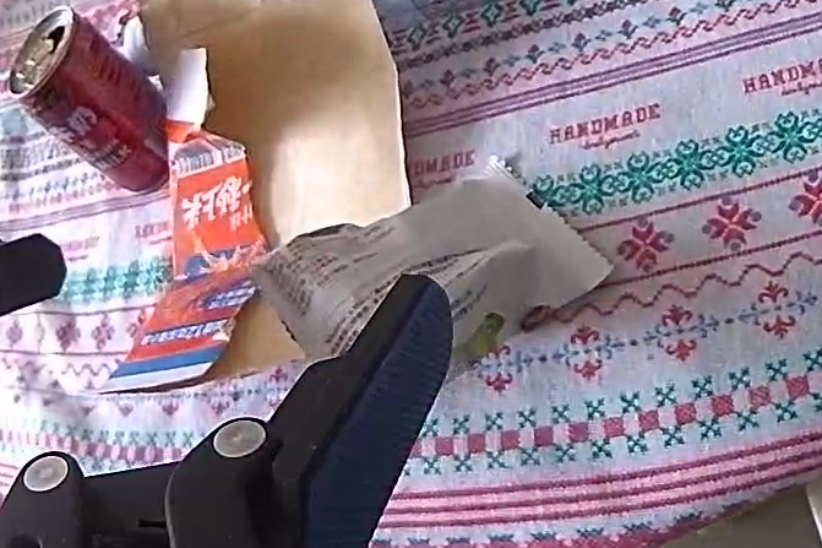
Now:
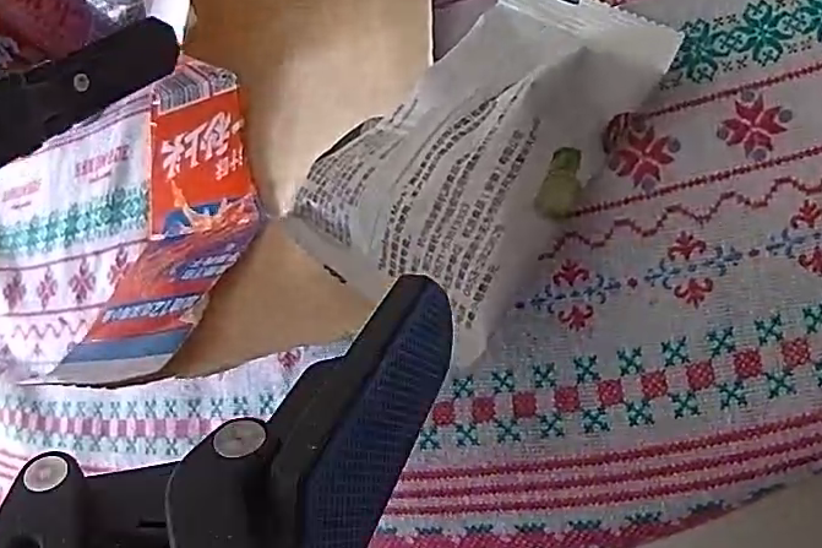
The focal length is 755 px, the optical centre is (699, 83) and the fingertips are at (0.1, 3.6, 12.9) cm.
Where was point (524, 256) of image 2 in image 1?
[547, 319]
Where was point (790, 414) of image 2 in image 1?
[755, 443]
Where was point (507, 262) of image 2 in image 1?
[531, 323]
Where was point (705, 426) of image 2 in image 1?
[687, 452]
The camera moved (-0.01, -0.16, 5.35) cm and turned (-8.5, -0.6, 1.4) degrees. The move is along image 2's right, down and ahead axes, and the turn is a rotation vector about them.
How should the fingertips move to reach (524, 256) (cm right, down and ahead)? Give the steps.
Same point in image 1: (547, 319)
Lens distortion: too large to triangulate
Depth ≈ 17.2 cm
Right of the camera ≈ -4.1 cm
Down from the camera ≈ 4.1 cm
Offset = (right, down, depth) - fingertips = (-4.1, 4.1, 17.2) - (0.1, 3.6, 12.9) = (-4.2, 0.5, 4.3) cm
Between the fingers? no
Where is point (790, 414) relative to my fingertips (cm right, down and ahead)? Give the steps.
Same point in image 1: (755, 443)
Lens distortion: too large to triangulate
Depth ≈ 15.3 cm
Right of the camera ≈ 2.0 cm
Down from the camera ≈ 7.2 cm
Offset = (right, down, depth) - fingertips = (2.0, 7.2, 15.3) - (0.1, 3.6, 12.9) = (1.9, 3.6, 2.4) cm
Between the fingers? no
